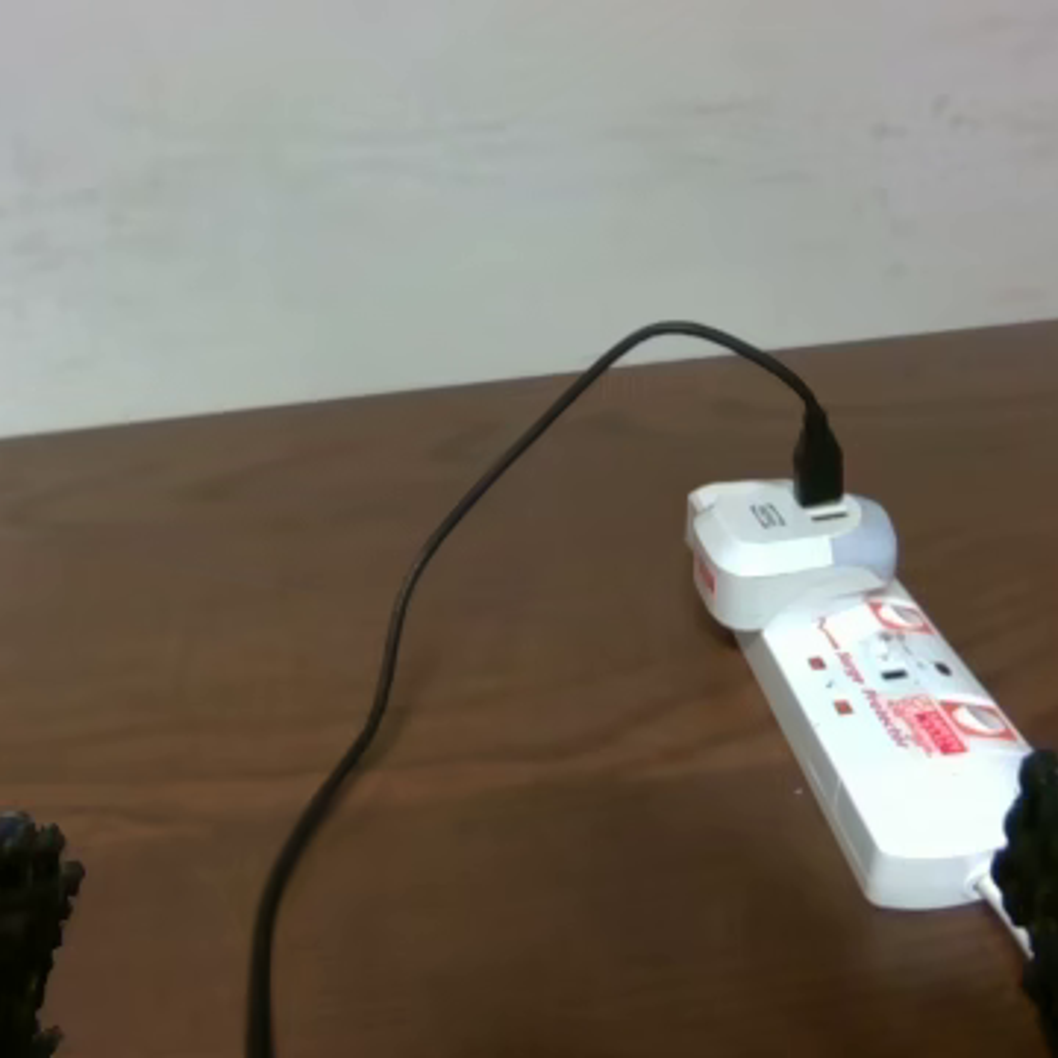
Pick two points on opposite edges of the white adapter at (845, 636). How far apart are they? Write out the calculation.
Actual size ≈ 14.9 cm
Opposite edges: (761, 482), (977, 876)
Size in the image = sqrt((977 - 761)^2 + (876 - 482)^2) = 449 px
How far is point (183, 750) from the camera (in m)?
0.348
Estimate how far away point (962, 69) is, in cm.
54.5
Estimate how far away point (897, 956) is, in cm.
25.4
